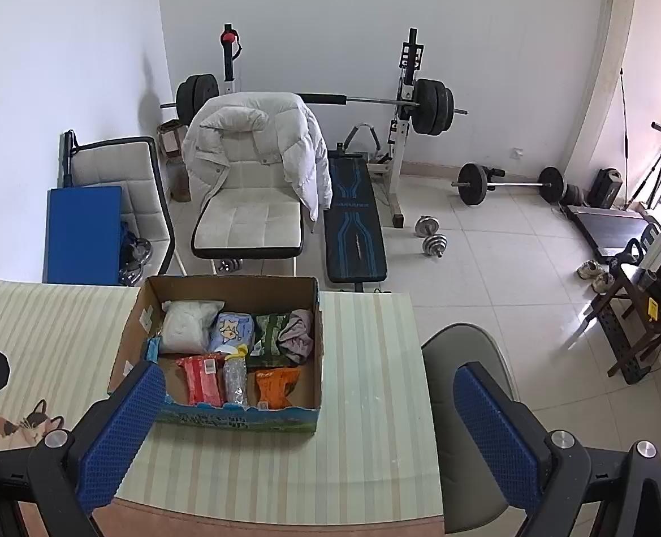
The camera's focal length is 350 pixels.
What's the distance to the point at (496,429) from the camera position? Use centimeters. About 8.5 centimeters.
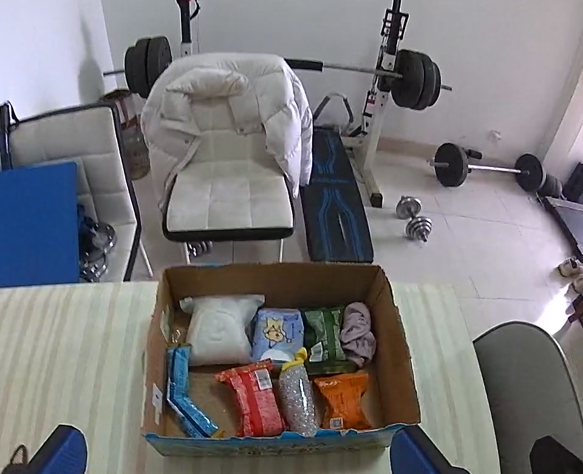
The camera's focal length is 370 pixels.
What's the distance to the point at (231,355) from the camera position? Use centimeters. About 50.4 centimeters.
